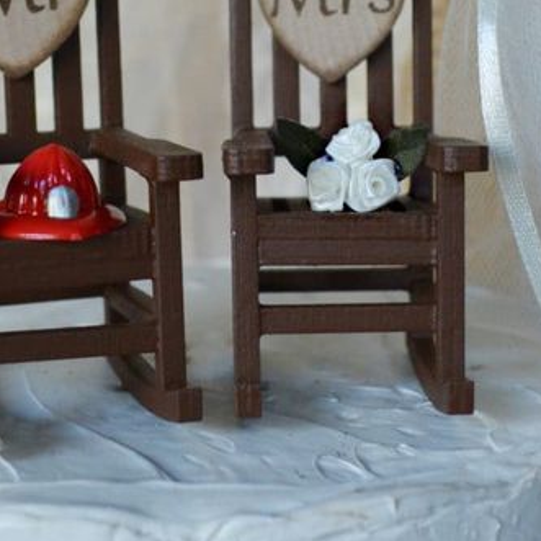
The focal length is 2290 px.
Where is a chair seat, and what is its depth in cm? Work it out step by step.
Position in the image: (347, 234)
Edges: (257, 232), (435, 234)
Apparent size = sqrt((435 - 257)^2 + (234 - 232)^2) = 178 px
Actual size: about 3.3 cm
Depth = focal length * actual size / apparent size = 2290 * 3.3 / 178 = 42.5 cm
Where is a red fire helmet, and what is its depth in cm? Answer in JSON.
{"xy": [49, 201], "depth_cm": 41.7}
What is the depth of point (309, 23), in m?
0.43
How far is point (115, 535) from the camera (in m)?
0.36
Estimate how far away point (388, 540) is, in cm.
36.9
